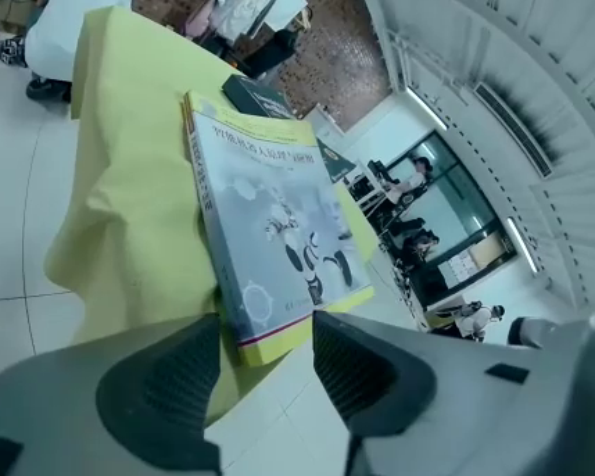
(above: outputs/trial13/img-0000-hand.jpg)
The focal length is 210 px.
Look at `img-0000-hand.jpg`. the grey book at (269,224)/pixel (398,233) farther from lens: Pixel (398,233)
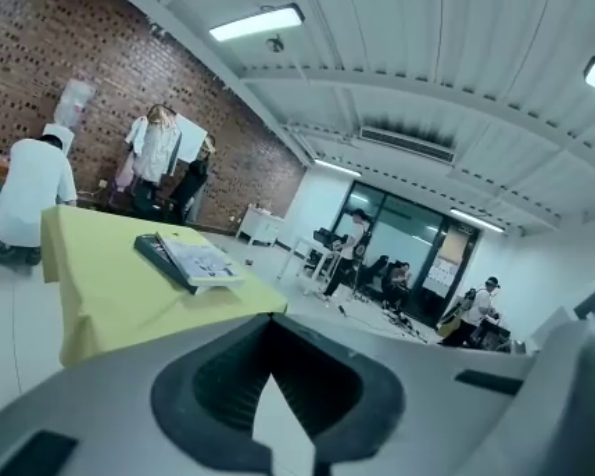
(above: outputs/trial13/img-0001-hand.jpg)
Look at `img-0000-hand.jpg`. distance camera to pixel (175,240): 0.11 meters
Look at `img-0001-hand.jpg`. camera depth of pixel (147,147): 1.87 meters
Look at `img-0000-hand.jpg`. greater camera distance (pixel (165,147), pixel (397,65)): Pixel (397,65)
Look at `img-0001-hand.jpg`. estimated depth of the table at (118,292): 0.32 meters
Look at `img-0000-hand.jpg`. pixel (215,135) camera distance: 0.17 meters
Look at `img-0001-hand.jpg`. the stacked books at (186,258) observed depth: 0.52 meters
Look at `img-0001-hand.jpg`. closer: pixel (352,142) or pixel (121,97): Pixel (121,97)
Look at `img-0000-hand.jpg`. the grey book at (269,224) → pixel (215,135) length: 0.10 meters
